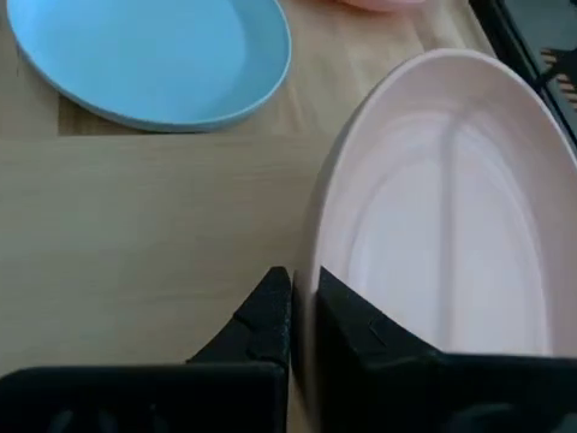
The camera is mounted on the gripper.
In the depth comparison of point 513,372 and point 100,179, the closer one is point 513,372.
Looking through the camera, point 247,79 is about 29 centimeters away.
The camera depth at point 245,336 is 7 centimeters.
The image puts point 448,285 at a depth of 16 centimeters.
